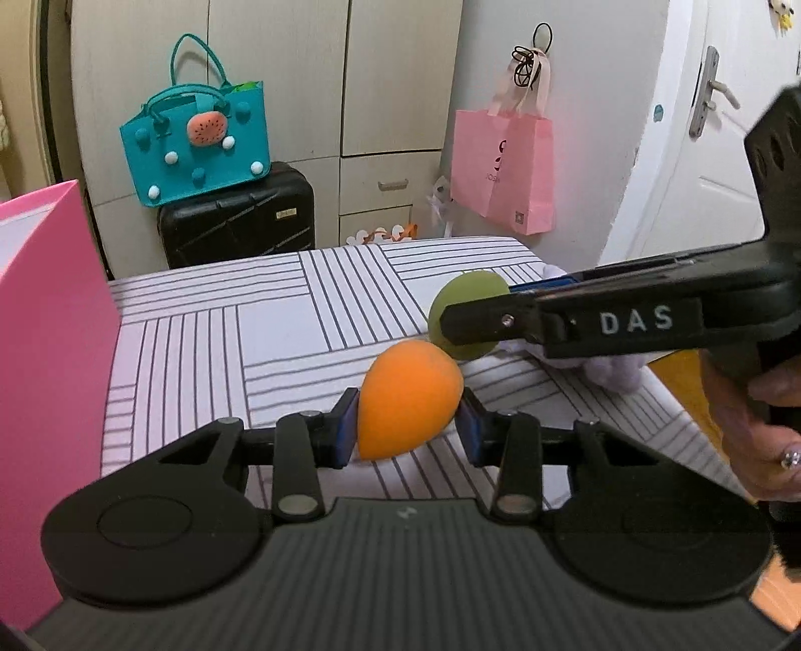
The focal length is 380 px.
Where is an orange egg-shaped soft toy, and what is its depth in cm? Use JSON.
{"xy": [413, 385], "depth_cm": 12.8}
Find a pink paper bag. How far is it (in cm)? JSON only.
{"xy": [521, 202], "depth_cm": 74.0}
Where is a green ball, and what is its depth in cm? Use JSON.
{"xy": [474, 286], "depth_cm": 17.3}
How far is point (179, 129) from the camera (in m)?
0.542
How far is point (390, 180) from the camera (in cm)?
107.0
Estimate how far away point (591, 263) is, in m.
0.697
